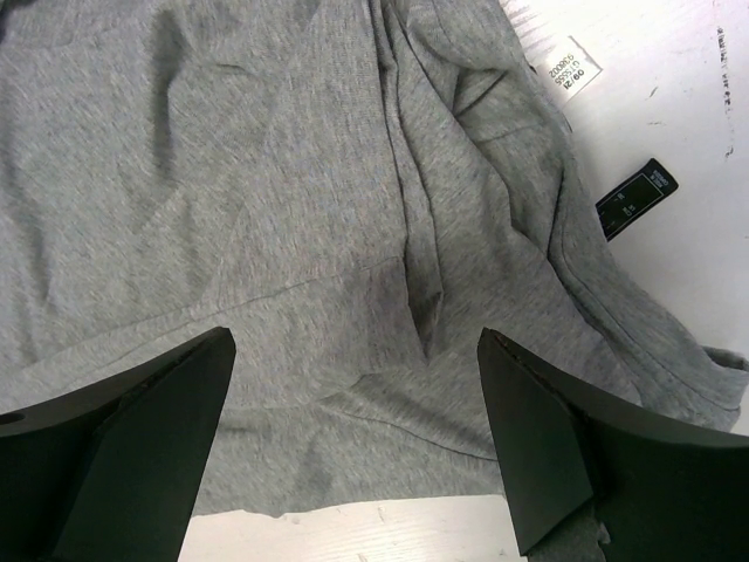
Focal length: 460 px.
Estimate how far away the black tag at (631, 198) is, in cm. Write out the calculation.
Physical size ≈ 1.6 cm
Endpoints: (620, 184), (644, 213)
Apparent size = √((644 - 620)² + (213 - 184)²) = 38 px
Depth = focal length × physical size / apparent size = 460 × 1.6 / 38 = 19.4 cm
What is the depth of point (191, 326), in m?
0.253
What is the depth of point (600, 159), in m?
0.182
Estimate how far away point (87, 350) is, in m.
0.288
